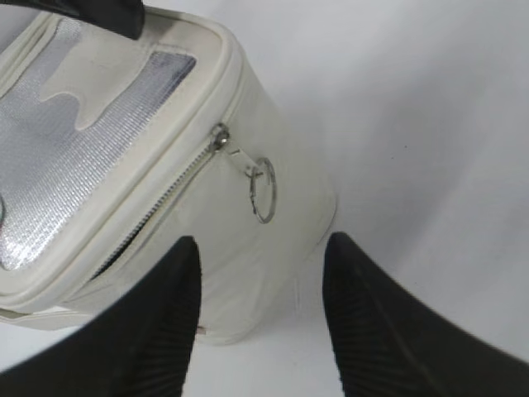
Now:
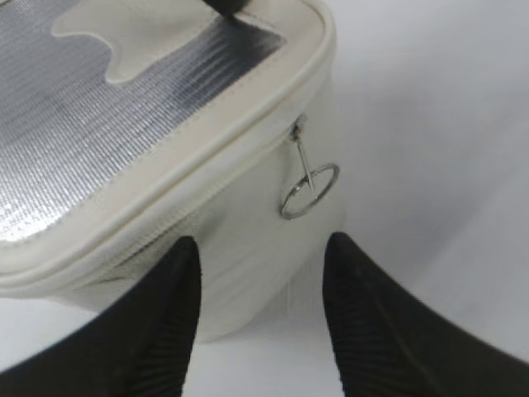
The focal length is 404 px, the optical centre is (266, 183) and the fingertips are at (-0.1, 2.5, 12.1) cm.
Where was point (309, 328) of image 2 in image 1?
[318, 324]
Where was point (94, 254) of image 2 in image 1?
[74, 265]
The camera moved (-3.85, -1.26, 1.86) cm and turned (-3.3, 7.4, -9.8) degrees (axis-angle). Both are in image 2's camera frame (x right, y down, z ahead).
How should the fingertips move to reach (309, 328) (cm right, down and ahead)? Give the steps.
Same point in image 1: (318, 324)
Lens distortion: small
Without the rotation = (318, 324) rotated by (3.3, -7.4, 9.8) degrees = (243, 300)
Disparity in x = 243 - 309 = -66 px
Pixels from centre = 243 - 266 = -23 px
Depth = (focal length × move right - pixels from centre × move ahead) / disparity = (404 × (-3.85) - (-23) × 1.86) / (-66) = (-1555.4 - (-42.78)) / (-66) = -1512.62 / (-66) = 22.9 cm
Right of the camera = (x - centre x) × depth / focal length = (309 - 266) × 22.9 / 404 = 2.4 cm
Down from the camera = (y - centre y) × depth / focal length = (328 - 183) × 22.9 / 404 = 8.2 cm
Offset = (right, down, depth) - fingertips = (2.4, 8.2, 22.9) - (-0.1, 2.5, 12.1) = (2.5, 5.7, 10.8) cm
If I closed now, would that point be between the fingertips? no
